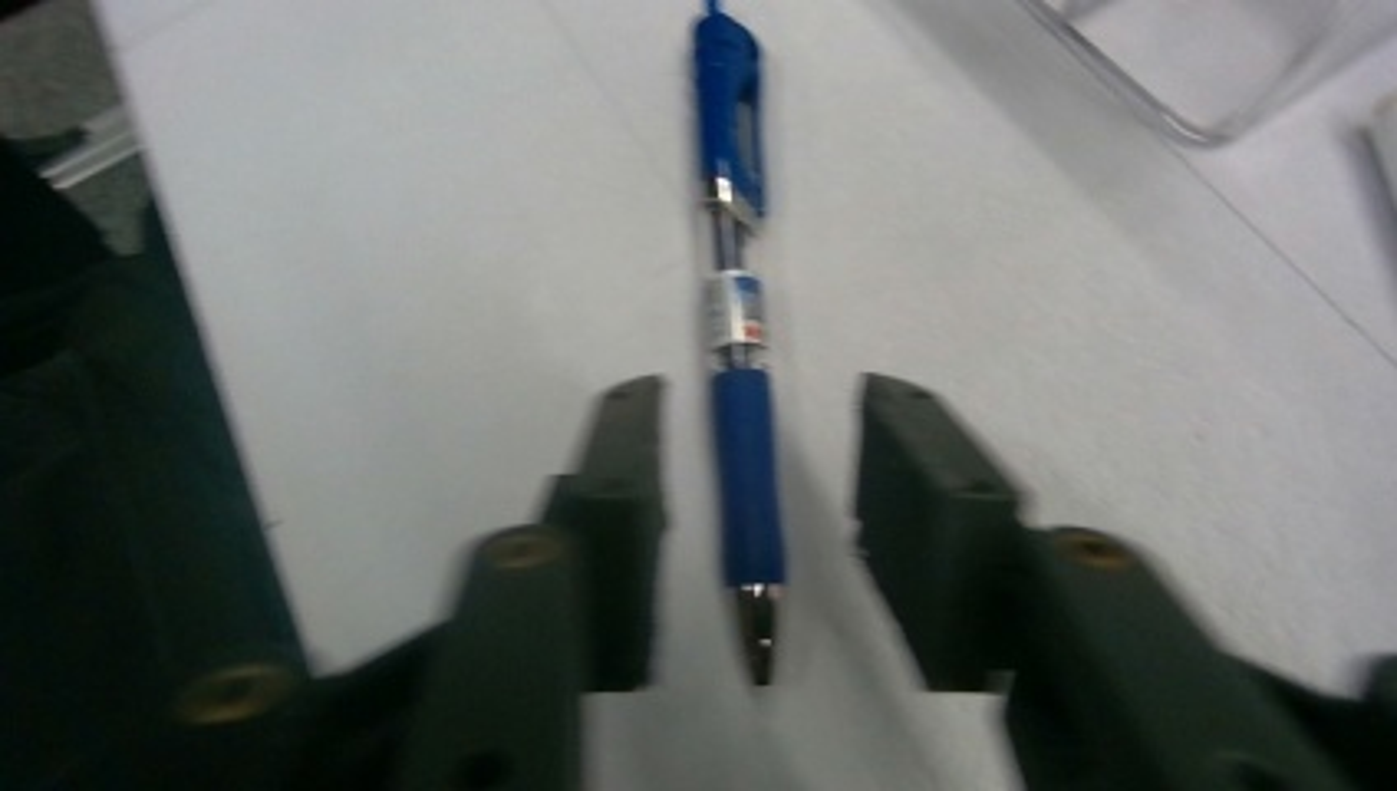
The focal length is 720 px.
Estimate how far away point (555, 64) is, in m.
0.17
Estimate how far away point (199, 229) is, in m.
0.17
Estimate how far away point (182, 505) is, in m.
0.20
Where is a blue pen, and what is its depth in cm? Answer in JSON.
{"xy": [726, 44], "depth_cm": 16.0}
